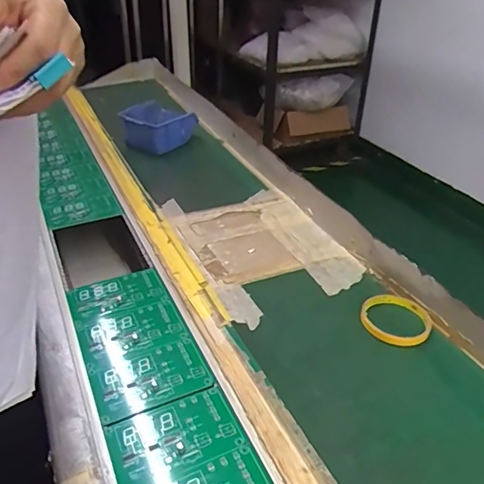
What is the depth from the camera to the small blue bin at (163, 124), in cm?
115.6
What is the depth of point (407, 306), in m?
0.60
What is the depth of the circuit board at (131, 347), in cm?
59.7
